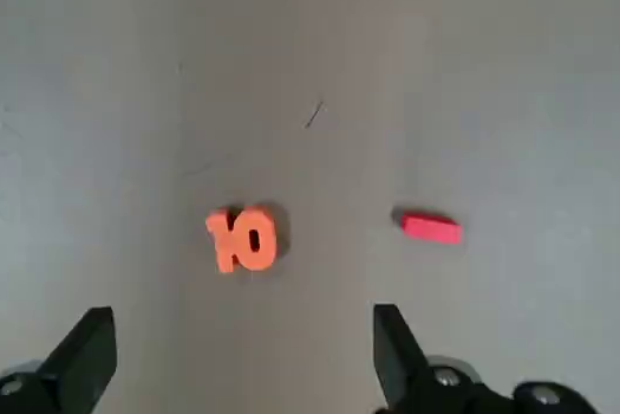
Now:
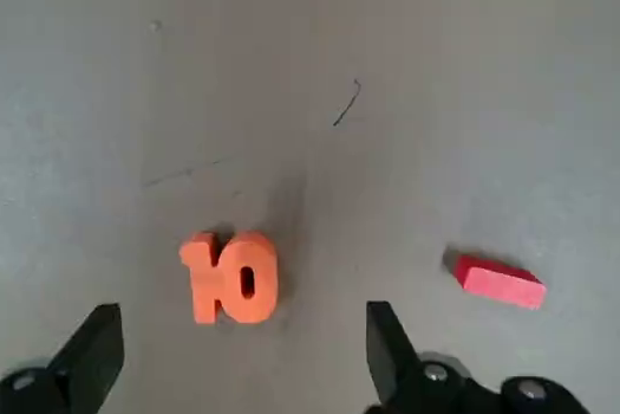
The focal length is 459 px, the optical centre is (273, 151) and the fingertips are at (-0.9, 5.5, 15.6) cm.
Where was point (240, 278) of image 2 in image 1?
[249, 238]
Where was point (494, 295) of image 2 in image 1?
[425, 236]
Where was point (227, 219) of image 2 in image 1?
[237, 198]
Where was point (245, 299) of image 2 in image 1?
[253, 252]
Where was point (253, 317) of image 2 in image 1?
[260, 265]
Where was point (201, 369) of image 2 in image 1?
[224, 307]
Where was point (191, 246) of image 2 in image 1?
[214, 218]
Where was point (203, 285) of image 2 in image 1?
[223, 245]
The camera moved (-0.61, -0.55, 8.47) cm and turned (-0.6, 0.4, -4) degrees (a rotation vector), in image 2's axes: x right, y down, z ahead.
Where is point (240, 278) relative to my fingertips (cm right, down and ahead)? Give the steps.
In image 1: (249, 238)
Lens distortion: small
Without the rotation = (249, 238) rotated by (0.6, -0.4, 4) degrees = (240, 231)
Shift in y = 231 - 278 = -47 px
Pixels from centre = 231 - 151 = 80 px
Depth = (focal length * move down - pixels from centre * move ahead) / shift = (459 * (-0.55) - 80 * 8.47) / (-47) = (-252.45 - 677.6) / (-47) = -930.05 / (-47) = 19.8 cm
Right of the camera = (x - centre x) * depth / focal length = (240 - 273) * 19.8 / 459 = -1.4 cm
Down from the camera = (y - centre y) * depth / focal length = (278 - 151) * 19.8 / 459 = 5.5 cm
From the fingertips = (right, down, depth) - fingertips = (-1.4, 5.5, 19.8) - (-0.9, 5.5, 15.6) = (-0.5, 0.0, 4.2) cm
Between the fingers? no
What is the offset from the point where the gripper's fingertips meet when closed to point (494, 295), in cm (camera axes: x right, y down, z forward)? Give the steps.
In image 1: (425, 236)
Lens distortion: small
Without the rotation = (425, 236) rotated by (0.6, -0.4, 4) degrees = (415, 241)
Shift in x = 415 - 494 = -79 px
Pixels from centre = 415 - 273 = 142 px
Depth = (focal length * move right - pixels from centre * move ahead) / shift = (459 * (-0.61) - 142 * 8.47) / (-79) = (-279.99 - 1202.74) / (-79) = -1482.73 / (-79) = 18.8 cm
Right of the camera = (x - centre x) * depth / focal length = (494 - 273) * 18.8 / 459 = 9.1 cm
Down from the camera = (y - centre y) * depth / focal length = (295 - 151) * 18.8 / 459 = 5.9 cm
From the fingertips = (right, down, depth) - fingertips = (9.1, 5.9, 18.8) - (-0.9, 5.5, 15.6) = (10.0, 0.4, 3.2) cm
Between the fingers? no
